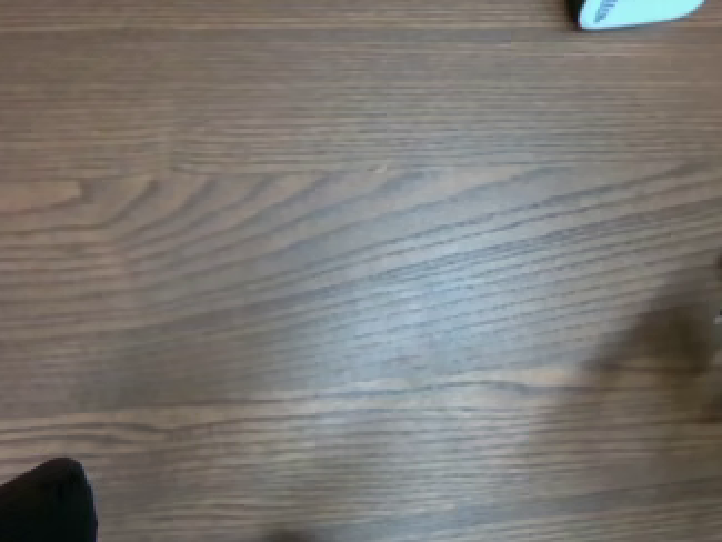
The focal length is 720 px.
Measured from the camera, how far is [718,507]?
0.400 meters

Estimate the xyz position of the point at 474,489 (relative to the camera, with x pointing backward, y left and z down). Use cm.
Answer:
(-39.5, -6.3, 12.0)

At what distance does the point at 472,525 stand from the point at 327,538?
0.253ft

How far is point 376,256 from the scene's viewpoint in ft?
1.349

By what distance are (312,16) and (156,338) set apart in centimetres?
20.5

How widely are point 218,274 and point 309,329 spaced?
57 mm

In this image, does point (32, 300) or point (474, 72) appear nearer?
point (32, 300)

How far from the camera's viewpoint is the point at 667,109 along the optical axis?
0.437m

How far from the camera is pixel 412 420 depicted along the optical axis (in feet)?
1.308

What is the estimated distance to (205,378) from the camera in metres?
0.396

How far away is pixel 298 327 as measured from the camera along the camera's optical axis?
15.86 inches

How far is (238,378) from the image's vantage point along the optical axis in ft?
1.303

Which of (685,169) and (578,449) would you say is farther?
(685,169)

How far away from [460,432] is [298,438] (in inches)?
3.45

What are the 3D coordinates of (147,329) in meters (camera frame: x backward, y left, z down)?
(-0.398, 0.110, 0.030)

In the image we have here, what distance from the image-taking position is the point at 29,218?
0.404 m

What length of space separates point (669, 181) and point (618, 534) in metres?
0.214

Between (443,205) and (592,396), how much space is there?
140 mm

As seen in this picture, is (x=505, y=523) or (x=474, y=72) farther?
(x=474, y=72)

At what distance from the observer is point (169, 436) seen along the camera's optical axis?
391 mm

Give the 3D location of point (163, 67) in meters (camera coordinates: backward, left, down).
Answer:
(-0.421, 0.110, -0.115)
